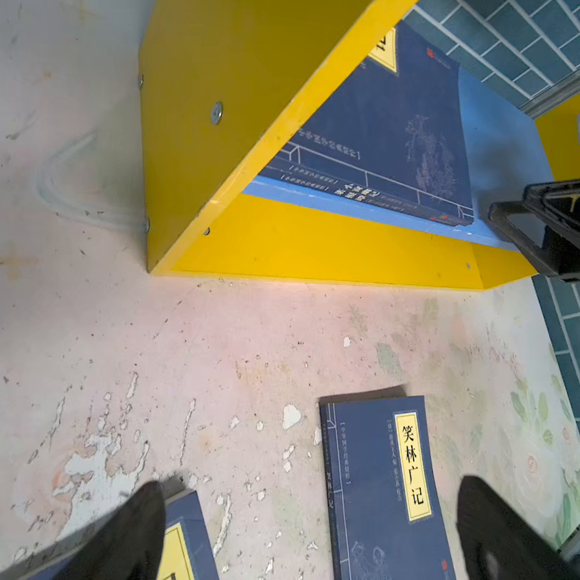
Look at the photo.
Were the navy book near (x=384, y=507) moved across to the gripper's other side, would it appear right of the gripper in the image?
[A] no
[B] yes
[A]
To set a sponge in the opposite half of the image from the navy book, should the robot put it in the left or right half?
[A] left
[B] right
[A]
